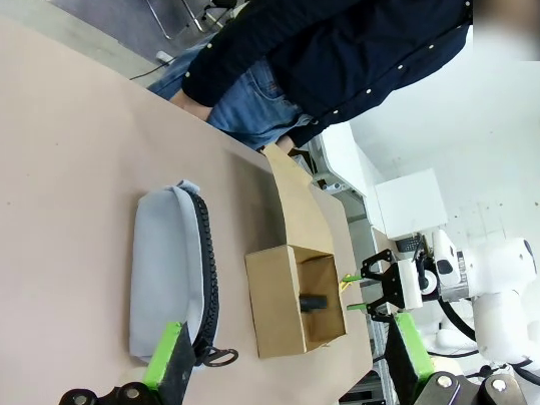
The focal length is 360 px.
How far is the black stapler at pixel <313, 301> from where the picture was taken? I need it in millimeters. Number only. 741
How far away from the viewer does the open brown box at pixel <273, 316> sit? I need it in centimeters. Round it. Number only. 58
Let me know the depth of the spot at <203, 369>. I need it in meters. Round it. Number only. 0.46
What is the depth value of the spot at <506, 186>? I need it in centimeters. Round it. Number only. 300
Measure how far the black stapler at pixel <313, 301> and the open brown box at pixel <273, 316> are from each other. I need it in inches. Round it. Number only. 7
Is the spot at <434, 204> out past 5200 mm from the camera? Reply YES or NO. NO.
